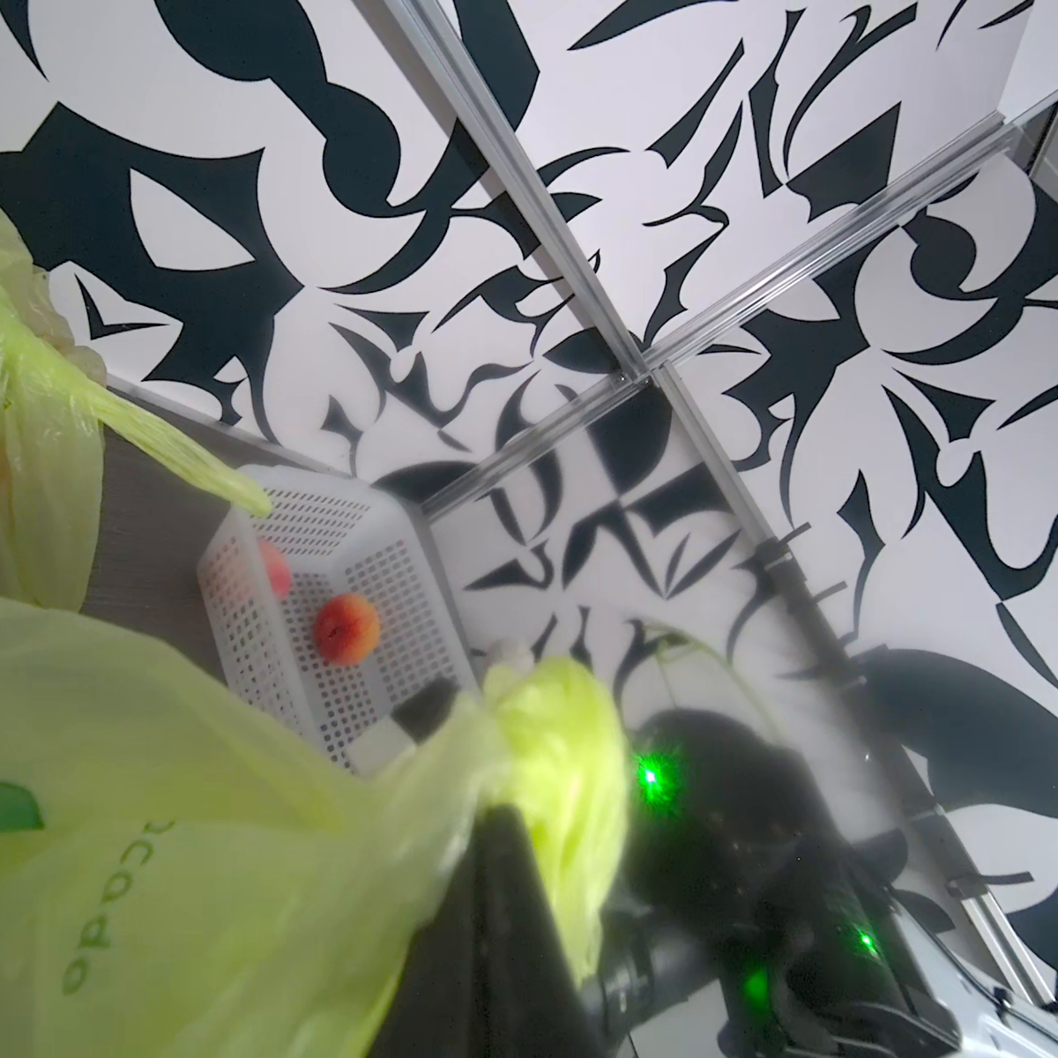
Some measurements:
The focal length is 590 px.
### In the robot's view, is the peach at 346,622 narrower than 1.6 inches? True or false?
false

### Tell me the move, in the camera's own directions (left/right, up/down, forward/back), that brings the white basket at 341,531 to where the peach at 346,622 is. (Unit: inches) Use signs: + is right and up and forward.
(0.8, -3.3, -2.8)

